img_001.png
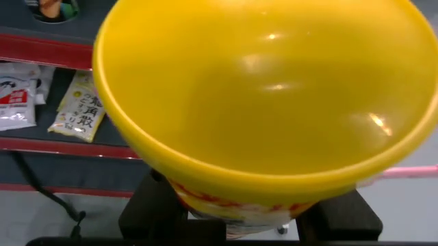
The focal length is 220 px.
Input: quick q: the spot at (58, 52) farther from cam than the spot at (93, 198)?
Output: No.
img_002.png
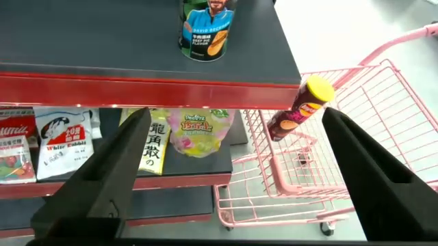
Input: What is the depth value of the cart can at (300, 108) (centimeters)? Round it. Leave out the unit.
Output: 52
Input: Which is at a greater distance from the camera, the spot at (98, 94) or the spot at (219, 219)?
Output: spot at (219, 219)
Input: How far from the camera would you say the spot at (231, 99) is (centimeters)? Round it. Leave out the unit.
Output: 31
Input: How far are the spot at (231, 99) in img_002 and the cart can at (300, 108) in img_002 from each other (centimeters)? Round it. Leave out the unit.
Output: 27
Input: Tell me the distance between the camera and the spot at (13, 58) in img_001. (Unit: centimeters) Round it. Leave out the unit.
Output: 35
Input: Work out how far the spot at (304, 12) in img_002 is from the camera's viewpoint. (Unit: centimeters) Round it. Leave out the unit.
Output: 223
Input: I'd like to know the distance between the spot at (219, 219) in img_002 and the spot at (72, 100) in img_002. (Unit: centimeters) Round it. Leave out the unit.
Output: 96
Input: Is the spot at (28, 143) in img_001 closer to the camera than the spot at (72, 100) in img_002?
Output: No.
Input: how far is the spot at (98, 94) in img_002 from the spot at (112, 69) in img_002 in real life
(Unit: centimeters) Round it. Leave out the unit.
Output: 4
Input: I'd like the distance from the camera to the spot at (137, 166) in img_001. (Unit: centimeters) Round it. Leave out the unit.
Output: 105
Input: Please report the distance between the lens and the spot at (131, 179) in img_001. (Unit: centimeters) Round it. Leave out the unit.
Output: 103
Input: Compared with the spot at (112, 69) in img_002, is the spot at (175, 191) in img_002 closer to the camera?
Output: No.
